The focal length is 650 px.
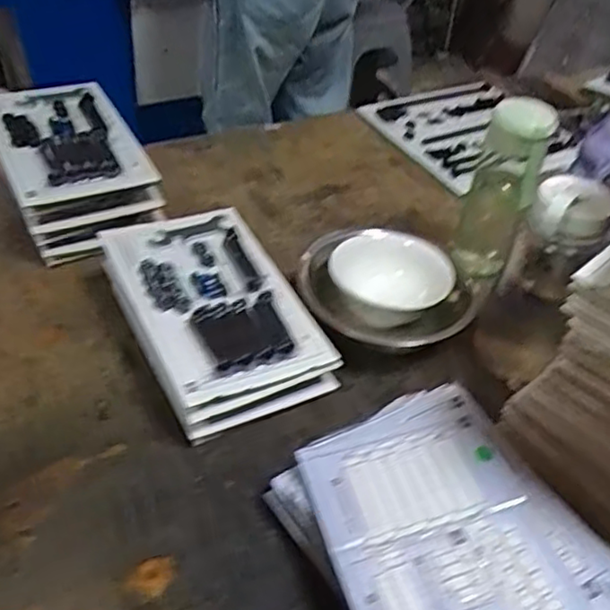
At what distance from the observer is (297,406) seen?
2.024 ft

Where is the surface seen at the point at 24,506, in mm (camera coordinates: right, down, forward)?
(-227, 163, 527)

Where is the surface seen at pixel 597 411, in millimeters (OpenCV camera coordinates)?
(199, 72, 444)

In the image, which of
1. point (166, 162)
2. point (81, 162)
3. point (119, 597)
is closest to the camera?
point (119, 597)

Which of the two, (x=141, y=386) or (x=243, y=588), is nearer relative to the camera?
(x=243, y=588)

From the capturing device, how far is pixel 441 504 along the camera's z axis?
48.4 centimetres

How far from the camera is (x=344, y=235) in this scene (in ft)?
2.424

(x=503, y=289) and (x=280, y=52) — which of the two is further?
(x=280, y=52)

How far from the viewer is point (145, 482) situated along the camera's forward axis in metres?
0.555

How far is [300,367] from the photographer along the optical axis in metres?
0.588

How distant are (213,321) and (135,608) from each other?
0.248 metres

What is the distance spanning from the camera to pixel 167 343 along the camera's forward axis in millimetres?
591

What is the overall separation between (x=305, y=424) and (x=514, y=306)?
11.34 inches

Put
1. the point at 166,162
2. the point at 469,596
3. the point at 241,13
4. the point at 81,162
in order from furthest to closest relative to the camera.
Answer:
the point at 241,13
the point at 166,162
the point at 81,162
the point at 469,596

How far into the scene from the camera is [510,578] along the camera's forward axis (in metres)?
0.443

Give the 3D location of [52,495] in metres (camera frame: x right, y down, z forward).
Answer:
(-0.208, 0.157, 0.539)

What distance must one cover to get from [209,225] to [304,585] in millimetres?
377

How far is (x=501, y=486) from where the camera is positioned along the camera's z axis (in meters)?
0.497

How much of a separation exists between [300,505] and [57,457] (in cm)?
22.2

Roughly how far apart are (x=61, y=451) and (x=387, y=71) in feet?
7.729

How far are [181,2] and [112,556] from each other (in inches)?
49.84

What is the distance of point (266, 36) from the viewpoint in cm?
133.4

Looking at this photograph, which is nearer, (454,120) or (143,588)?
(143,588)
